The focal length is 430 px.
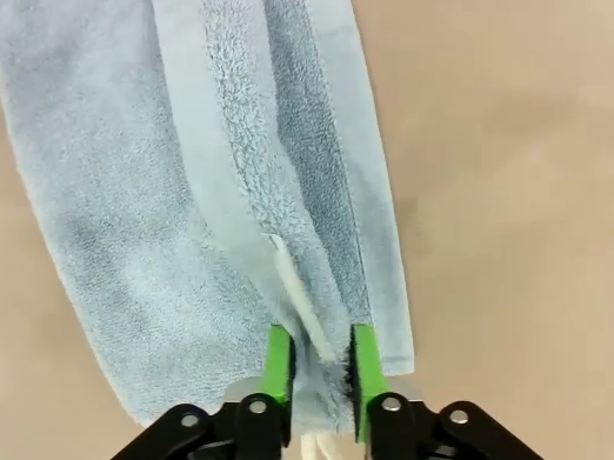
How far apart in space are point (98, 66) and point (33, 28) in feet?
0.16

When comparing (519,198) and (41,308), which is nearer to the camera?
(519,198)

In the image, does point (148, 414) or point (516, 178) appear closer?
point (516, 178)

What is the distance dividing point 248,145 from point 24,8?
15.1 centimetres

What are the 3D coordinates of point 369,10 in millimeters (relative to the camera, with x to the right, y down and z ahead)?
(26, -91, 160)

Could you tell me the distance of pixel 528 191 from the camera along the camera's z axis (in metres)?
0.18

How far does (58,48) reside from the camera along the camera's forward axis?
0.558ft

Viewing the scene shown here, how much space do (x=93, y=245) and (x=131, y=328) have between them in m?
0.05

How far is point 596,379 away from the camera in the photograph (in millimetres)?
207

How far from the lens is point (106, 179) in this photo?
0.19 metres

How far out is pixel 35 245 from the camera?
0.21 m

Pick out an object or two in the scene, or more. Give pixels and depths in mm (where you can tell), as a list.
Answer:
- small white label (288, 278)
- towel (105, 192): 191 mm

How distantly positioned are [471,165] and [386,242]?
5.1cm

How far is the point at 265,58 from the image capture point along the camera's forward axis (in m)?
0.16

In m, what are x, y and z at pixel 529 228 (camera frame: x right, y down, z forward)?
(0.105, -0.001, 0.183)

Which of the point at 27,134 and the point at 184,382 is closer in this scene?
the point at 27,134

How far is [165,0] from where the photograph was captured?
0.15m

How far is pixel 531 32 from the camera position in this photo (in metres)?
0.15
